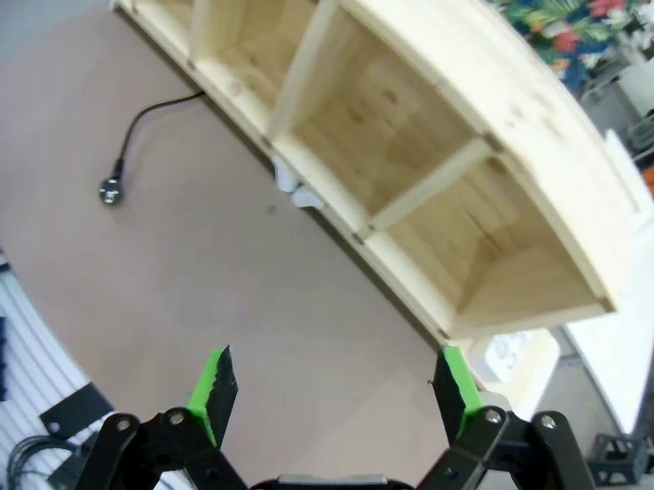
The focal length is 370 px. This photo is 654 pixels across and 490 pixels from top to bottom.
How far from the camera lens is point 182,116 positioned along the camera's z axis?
536 mm

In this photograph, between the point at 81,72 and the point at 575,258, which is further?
the point at 81,72

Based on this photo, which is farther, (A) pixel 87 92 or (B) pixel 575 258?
(A) pixel 87 92

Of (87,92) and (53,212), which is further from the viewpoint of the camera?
(87,92)

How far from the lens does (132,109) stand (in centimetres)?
50.8

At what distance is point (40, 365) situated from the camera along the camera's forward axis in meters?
0.470

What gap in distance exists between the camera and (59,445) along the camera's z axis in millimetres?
435

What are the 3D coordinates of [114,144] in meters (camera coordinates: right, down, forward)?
(-0.324, -0.168, 0.485)

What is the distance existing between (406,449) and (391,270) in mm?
289

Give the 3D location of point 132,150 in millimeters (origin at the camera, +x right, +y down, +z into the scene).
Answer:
(-296, -158, 494)

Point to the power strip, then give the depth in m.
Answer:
(507,358), 0.522 m

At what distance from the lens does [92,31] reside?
20.26 inches

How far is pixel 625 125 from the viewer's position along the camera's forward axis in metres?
3.937

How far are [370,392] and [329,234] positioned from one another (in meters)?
0.250

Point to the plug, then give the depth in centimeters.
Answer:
(110,191), 43.7 centimeters

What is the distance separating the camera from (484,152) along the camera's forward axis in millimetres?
290

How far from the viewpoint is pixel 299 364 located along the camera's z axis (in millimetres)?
502

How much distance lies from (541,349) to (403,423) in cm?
31.8

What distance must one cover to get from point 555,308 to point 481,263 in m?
0.234
